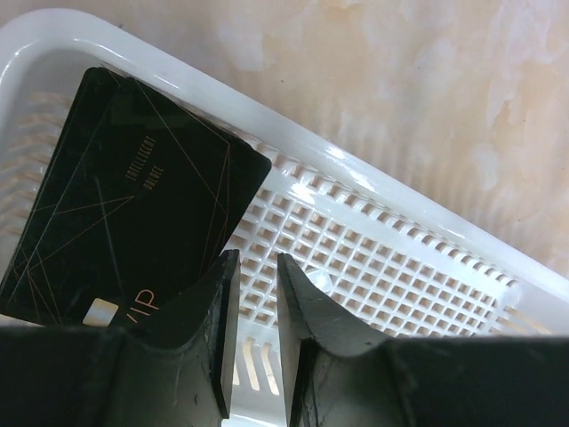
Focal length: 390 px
the point at (x=7, y=223) depth estimate: 11.1 cm.
farther of the point at (x=186, y=233) and the point at (x=406, y=65): The point at (x=406, y=65).
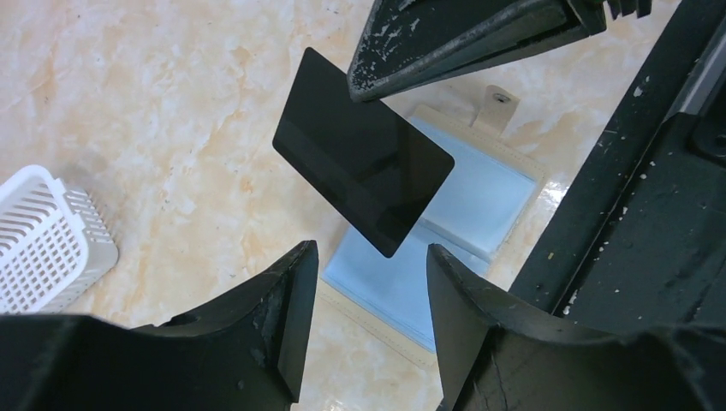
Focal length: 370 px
the point at (x=83, y=267) depth estimate: 26.8 cm.
farther of the point at (x=645, y=153) and the point at (x=323, y=157): The point at (x=645, y=153).
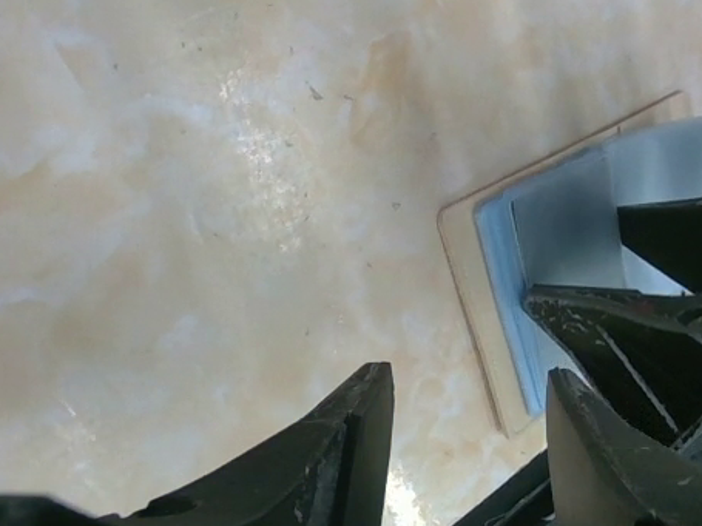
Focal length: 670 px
the point at (x=16, y=76) depth estimate: 17.6 cm.
farther of the point at (x=468, y=131) and the point at (x=659, y=511): The point at (x=468, y=131).
